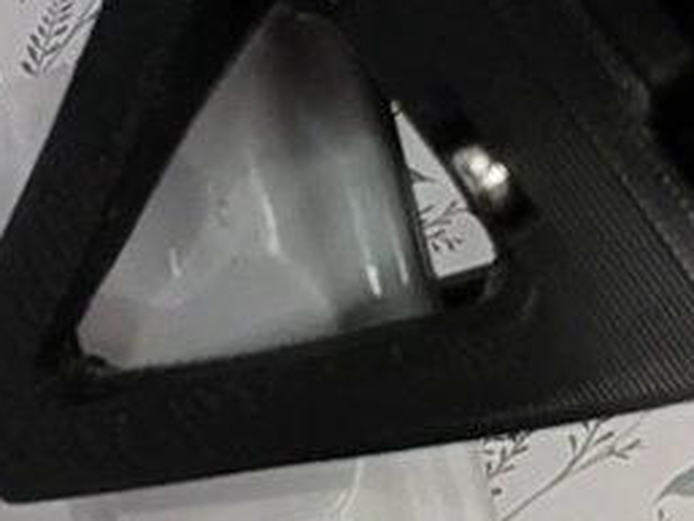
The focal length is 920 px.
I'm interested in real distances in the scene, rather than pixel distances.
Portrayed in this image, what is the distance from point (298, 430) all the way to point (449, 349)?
1.7cm

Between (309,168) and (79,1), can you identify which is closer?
(309,168)

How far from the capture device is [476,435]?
7.5 centimetres

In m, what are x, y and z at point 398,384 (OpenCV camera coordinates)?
(0.004, 0.010, 0.076)

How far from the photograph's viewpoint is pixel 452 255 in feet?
1.054

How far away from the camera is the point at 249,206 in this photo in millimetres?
91

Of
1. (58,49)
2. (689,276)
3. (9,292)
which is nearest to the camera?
(689,276)

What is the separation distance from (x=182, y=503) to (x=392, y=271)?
0.109 ft

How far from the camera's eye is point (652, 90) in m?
0.062

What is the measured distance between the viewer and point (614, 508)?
0.282 metres

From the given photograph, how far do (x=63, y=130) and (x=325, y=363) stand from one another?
0.032 m

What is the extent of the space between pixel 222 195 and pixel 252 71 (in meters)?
0.013

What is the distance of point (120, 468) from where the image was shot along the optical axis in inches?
3.44

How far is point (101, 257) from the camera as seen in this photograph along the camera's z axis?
0.287 ft

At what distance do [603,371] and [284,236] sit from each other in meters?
0.036

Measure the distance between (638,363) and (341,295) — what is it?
0.034 m

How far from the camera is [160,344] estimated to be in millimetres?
93

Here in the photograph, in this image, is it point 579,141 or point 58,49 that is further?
point 58,49

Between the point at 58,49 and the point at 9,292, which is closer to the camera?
the point at 9,292

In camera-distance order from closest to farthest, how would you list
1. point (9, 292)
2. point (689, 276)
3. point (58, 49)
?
point (689, 276) < point (9, 292) < point (58, 49)

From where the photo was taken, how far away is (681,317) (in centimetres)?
6.4

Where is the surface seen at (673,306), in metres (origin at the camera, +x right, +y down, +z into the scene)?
(0.024, 0.004, 0.064)

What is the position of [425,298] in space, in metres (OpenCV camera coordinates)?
(0.008, 0.004, 0.097)
